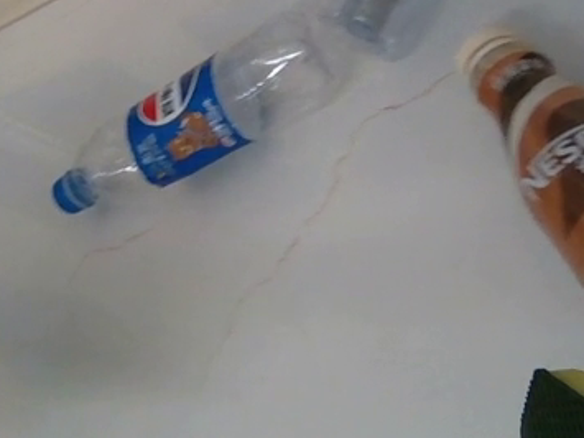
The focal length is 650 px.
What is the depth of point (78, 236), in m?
0.51
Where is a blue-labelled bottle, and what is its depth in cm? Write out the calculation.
Location: (272, 78)
Edge pixels: (176, 80), (222, 157)
Size in the image = sqrt((222 - 176)**2 + (157 - 80)**2) = 90 px
True size ~ 5.7 cm
Distance from the camera = focal length * true size / size in the image = 650 * 5.7 / 90 = 41.2 cm
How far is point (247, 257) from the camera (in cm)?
39.5
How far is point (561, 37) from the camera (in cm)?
31.9
